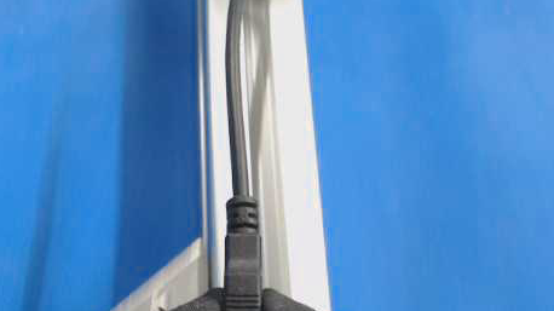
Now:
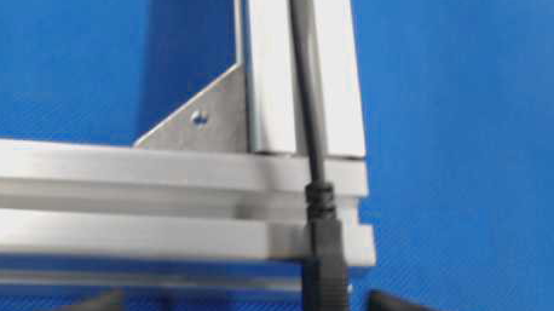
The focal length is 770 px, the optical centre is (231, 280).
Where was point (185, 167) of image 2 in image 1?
out of view
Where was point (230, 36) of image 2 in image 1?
[198, 197]
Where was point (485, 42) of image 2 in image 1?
[462, 194]
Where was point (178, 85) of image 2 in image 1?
[143, 252]
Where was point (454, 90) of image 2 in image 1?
[430, 247]
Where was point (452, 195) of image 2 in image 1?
out of view
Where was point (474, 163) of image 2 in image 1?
out of view
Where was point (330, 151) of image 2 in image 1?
out of view
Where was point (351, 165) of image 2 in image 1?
out of view
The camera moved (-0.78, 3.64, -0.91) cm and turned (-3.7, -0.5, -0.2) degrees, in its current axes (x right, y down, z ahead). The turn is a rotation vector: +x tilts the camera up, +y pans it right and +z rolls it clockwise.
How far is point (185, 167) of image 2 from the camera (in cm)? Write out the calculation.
In image 1: out of view, so can't triangulate
Depth by eye: about 19.6 cm
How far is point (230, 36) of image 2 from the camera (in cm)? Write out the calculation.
In image 1: (198, 197)
Lens distortion: small
Without the rotation = (198, 197) rotated by (3.7, 0.5, 0.2) degrees = (205, 146)
Shift in y = 146 - 36 = 110 px
Pixels from centre = 146 - 280 = -134 px
Depth = (focal length * move down - pixels from centre * move ahead) / shift = (770 * 3.64 - (-134) * (-0.91)) / 110 = (2802.8 - 121.94) / 110 = 2680.86 / 110 = 24.4 cm
